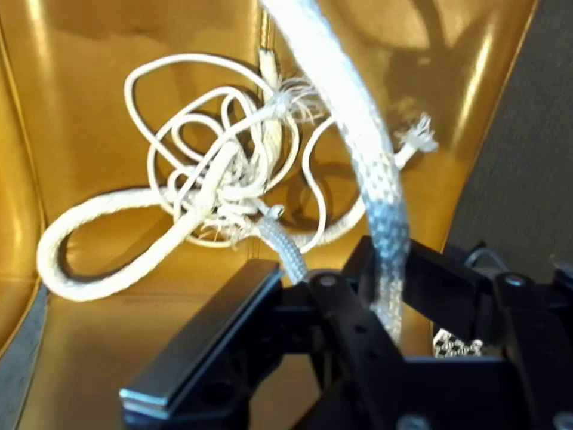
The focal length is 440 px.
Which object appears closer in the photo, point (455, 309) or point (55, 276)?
point (455, 309)

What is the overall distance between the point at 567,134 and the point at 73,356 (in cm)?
130.4

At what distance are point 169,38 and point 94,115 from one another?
10.1 centimetres

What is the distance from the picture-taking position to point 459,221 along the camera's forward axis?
131.6 cm

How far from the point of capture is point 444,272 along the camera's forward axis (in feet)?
0.46

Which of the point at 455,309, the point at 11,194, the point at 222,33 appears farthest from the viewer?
the point at 11,194

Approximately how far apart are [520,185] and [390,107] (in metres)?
1.03

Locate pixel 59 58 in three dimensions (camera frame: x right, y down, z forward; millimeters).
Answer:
(-196, -136, 392)

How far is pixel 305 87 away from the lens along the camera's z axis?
40.5cm

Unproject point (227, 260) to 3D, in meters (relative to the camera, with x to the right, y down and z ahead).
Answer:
(-0.065, 0.051, 0.491)

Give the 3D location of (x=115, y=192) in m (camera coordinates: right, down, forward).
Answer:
(-0.171, -0.023, 0.450)

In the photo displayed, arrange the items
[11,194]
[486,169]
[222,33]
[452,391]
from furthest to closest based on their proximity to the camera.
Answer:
[486,169] → [11,194] → [222,33] → [452,391]

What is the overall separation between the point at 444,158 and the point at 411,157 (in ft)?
0.11

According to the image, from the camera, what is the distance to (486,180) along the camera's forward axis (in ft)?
4.12

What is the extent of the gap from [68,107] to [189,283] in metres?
0.21

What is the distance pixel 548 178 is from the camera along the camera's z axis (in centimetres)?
124.5

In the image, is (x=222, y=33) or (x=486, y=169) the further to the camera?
(x=486, y=169)

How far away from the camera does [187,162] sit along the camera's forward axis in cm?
43.9

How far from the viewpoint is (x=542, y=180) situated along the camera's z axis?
124.8cm

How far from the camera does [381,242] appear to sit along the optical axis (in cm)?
15.0

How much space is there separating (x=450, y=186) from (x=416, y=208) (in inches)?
1.64

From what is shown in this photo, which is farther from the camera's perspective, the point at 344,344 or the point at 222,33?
the point at 222,33

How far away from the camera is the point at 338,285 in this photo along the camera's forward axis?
122 millimetres
